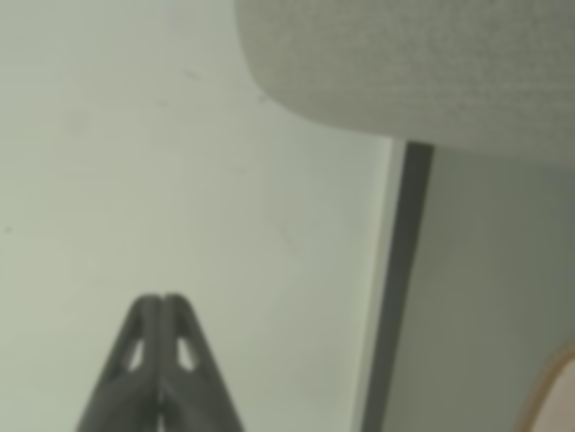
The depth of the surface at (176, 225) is 0.671 m.
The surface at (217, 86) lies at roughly 0.647 m from the camera.
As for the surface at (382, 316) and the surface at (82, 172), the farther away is the surface at (382, 316).
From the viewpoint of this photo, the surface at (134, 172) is 0.629 m away.
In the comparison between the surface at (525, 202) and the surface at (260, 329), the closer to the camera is the surface at (525, 202).
